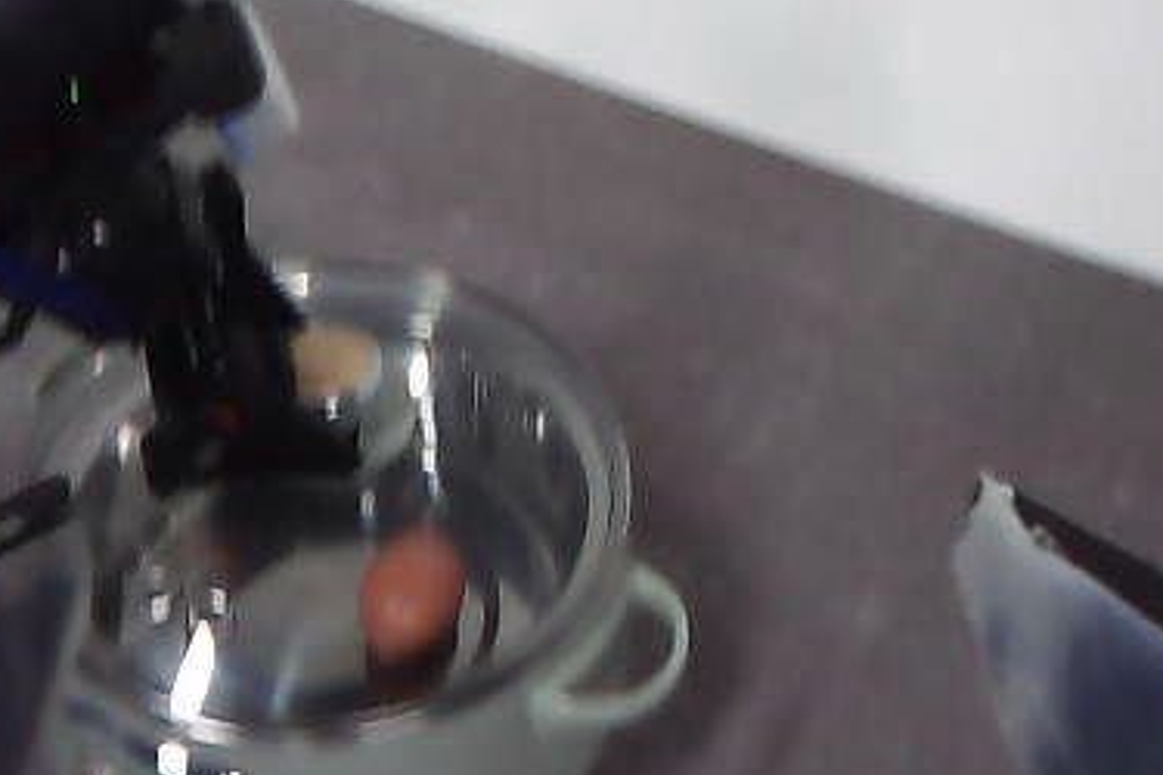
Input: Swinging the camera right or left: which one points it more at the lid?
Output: left
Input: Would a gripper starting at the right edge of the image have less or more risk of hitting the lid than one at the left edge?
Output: less
